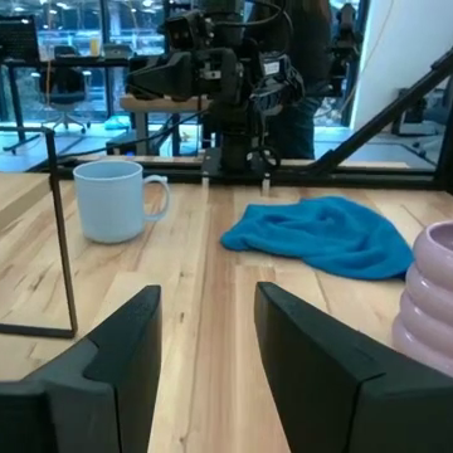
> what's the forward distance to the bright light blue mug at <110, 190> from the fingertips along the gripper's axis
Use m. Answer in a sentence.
The forward offset of the bright light blue mug at <110, 190> from the gripper's fingertips along the gripper's axis is 0.377 m.
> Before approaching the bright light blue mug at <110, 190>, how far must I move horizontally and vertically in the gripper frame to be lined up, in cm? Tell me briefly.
Move 8.1 cm left and 6.5 cm down.
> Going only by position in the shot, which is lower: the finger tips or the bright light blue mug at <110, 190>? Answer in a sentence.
The finger tips are lower in the shot.
